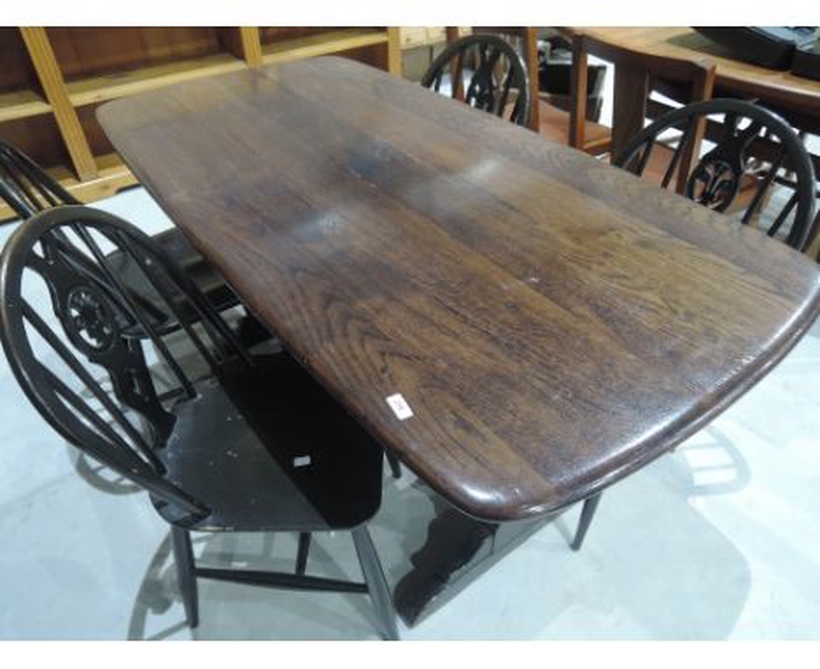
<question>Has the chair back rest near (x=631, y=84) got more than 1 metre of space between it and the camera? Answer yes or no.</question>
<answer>Yes</answer>
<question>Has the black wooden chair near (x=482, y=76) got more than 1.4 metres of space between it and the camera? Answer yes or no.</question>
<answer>Yes</answer>
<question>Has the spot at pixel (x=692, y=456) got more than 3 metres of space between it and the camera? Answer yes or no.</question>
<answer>No</answer>
